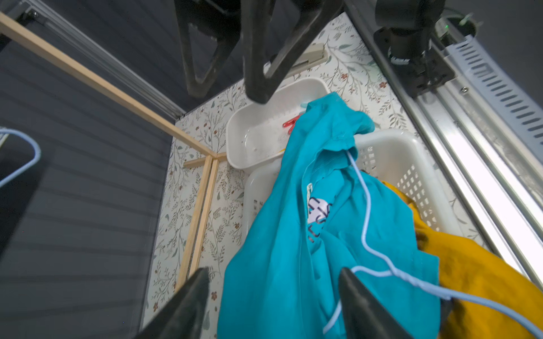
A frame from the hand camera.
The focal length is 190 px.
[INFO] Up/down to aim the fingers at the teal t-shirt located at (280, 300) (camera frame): Down.
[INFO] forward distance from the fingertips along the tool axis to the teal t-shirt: 3.5 centimeters.
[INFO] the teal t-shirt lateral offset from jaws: 0.7 centimeters to the right.
